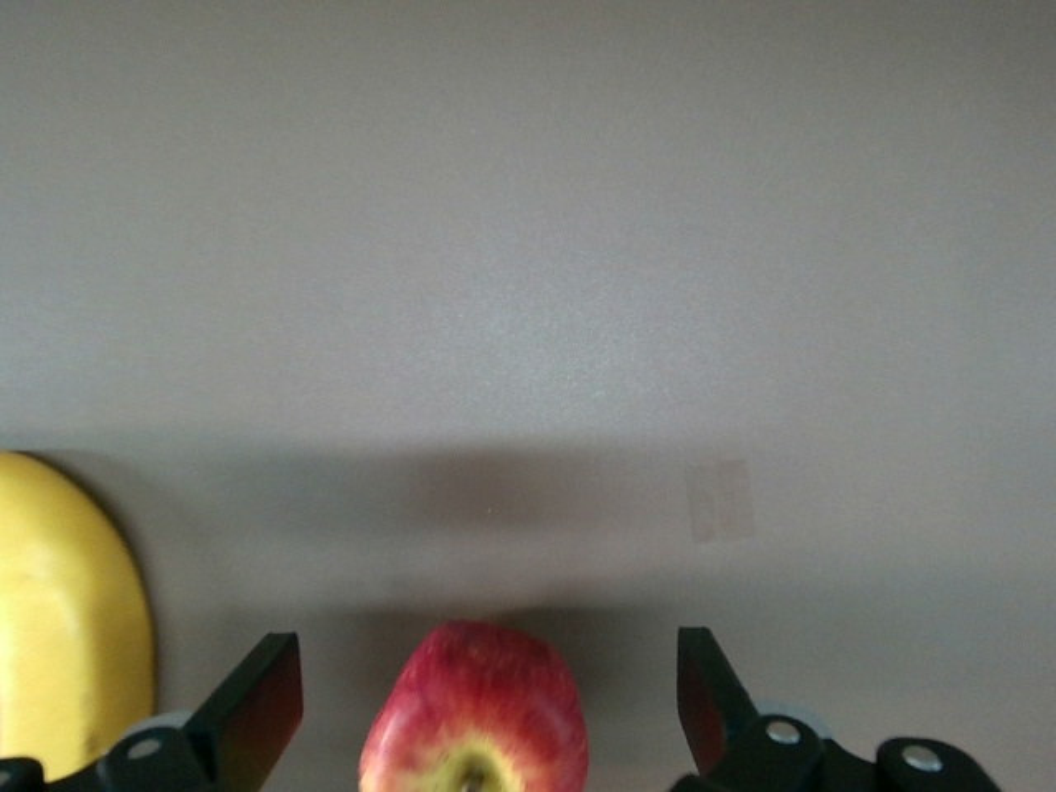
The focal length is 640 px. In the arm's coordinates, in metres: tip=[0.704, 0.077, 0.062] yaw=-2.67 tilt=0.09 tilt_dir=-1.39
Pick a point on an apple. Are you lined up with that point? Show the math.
Apple: at (474, 726)
Going straight down, the gripper lands at: (500, 572)
Offset right in the picture ≈ -0.006 m
Offset up in the picture ≈ -0.026 m
Picture right, in the arm's axes = (cos(yaw), sin(yaw)) = (cos(-2.67), sin(-2.67)) = (-0.891, -0.454)
Picture up, in the arm's axes = (-sin(yaw), cos(yaw)) = (0.454, -0.891)
Move = offset right × picture right + offset up × picture up = -0.006 × (-0.891, -0.454) + (-0.026) × (0.454, -0.891) = (-0.006, 0.026) m
Target = tip + move = (0.704, 0.077) + (-0.006, 0.026) = (0.698, 0.103) m
Distance to move = √((-0.006)² + 0.026²) = 0.027 m
Lined up (within 0.02 m)? 0.027 ≥ 0.02, so no
